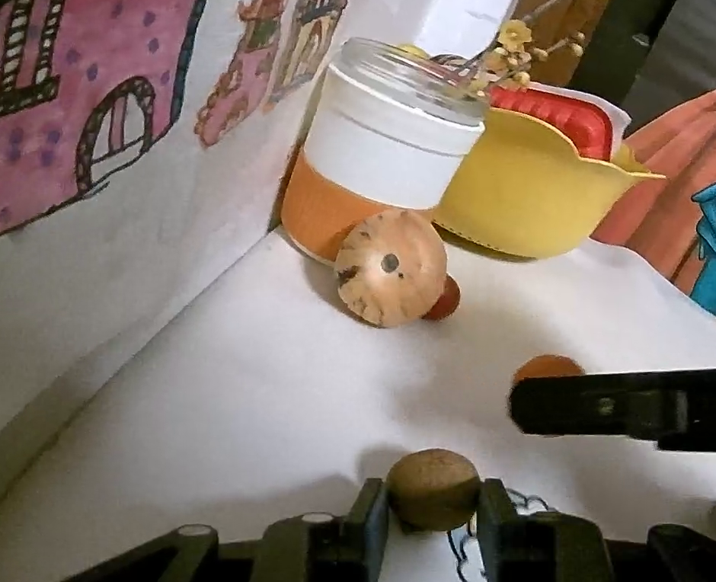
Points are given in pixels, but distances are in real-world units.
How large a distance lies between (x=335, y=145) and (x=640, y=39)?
22.93 inches

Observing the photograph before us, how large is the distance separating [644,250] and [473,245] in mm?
494

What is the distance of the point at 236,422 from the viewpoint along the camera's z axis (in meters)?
0.18

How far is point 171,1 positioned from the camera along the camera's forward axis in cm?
10.6

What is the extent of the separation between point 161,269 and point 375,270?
10.5cm

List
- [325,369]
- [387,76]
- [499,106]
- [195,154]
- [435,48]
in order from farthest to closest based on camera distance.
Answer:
[435,48] → [499,106] → [387,76] → [325,369] → [195,154]

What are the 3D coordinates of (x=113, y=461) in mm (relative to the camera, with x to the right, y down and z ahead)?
(-72, 47, 148)

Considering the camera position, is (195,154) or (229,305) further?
(229,305)

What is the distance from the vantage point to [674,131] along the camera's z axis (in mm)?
665

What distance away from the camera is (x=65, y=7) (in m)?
0.08

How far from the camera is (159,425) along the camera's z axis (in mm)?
166

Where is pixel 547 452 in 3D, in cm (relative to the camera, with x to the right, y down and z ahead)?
(7.9, 6.8, 22.2)

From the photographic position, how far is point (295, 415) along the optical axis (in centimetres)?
19.2

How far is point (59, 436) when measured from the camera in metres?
0.15

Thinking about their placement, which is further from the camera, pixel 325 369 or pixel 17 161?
pixel 325 369

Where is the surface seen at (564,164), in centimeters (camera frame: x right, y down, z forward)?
(11.6, -7.5, 30.7)

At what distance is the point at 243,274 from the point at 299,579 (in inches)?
7.41

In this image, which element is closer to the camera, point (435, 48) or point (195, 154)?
point (195, 154)

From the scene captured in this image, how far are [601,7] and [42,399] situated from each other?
0.53 meters

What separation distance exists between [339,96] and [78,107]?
0.562 feet

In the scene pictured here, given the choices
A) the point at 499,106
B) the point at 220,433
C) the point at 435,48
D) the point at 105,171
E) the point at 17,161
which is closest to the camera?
the point at 17,161

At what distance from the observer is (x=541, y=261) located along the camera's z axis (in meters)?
0.42

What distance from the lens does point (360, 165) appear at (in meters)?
0.26
